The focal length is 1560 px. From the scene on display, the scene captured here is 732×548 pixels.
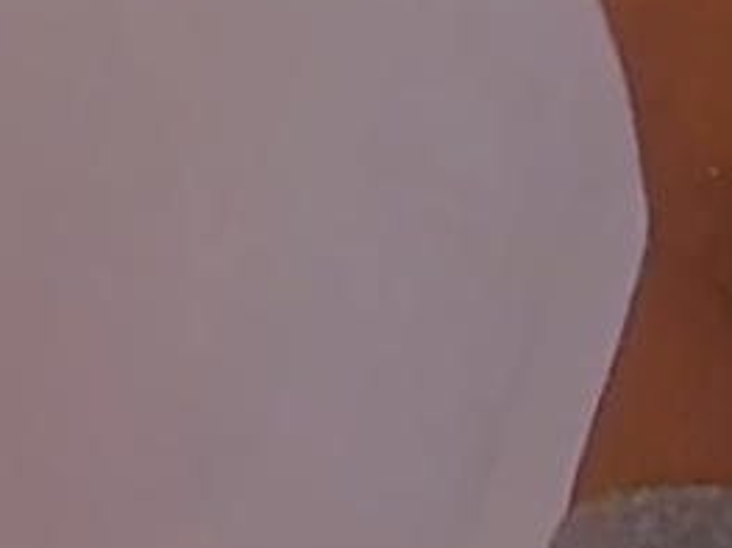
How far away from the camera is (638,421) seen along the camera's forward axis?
10.26 inches

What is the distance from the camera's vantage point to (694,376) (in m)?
0.25

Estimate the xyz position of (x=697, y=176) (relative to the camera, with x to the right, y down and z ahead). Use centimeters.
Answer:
(5.3, -1.6, 25.3)

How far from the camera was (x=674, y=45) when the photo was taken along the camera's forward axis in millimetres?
247

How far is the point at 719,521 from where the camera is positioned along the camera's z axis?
232mm

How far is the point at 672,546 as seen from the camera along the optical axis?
0.771ft

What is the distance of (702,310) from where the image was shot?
252 mm

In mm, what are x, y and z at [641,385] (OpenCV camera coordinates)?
(46, 19, 260)

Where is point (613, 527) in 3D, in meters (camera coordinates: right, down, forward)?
(0.039, 0.040, 0.245)

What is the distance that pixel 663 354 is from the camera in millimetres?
257

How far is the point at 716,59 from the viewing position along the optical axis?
9.59 inches

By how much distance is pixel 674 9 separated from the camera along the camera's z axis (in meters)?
0.24
